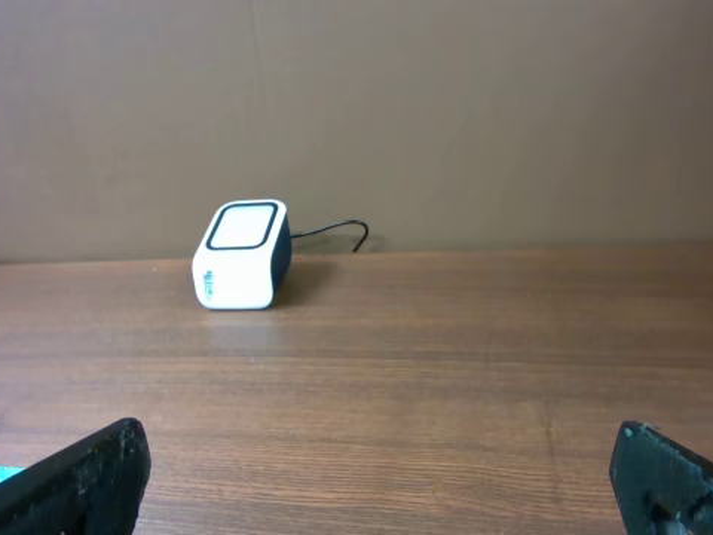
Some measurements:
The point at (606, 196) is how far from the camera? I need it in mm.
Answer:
The point at (606, 196) sits about 563 mm away.
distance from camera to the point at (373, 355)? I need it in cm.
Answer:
Roughly 43.2 cm from the viewpoint.
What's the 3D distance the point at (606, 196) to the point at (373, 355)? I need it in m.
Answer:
That's roughly 0.354 m.
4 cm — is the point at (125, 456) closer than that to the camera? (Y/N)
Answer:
N.
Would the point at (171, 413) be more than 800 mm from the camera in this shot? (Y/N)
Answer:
N.
